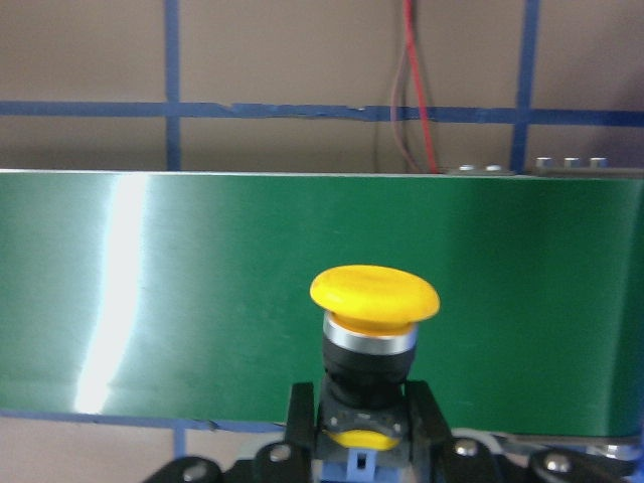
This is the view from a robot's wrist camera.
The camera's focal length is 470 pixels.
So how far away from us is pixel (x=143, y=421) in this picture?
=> Roughly 36.5 cm from the viewpoint.
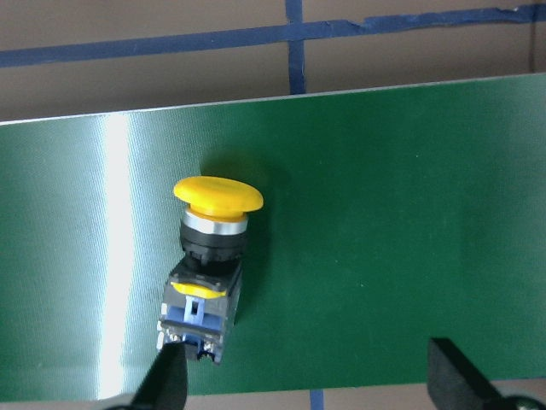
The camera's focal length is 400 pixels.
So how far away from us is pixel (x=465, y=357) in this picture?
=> Roughly 12.8 cm from the viewpoint.
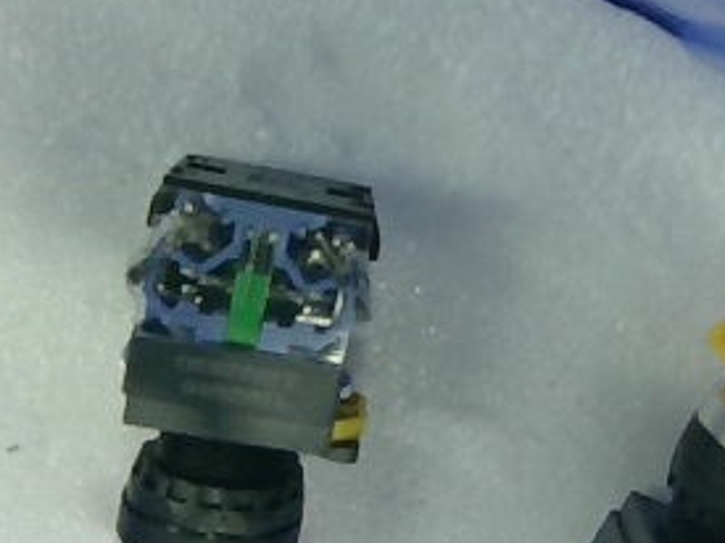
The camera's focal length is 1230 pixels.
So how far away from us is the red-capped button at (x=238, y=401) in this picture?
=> Roughly 19.7 cm from the viewpoint.
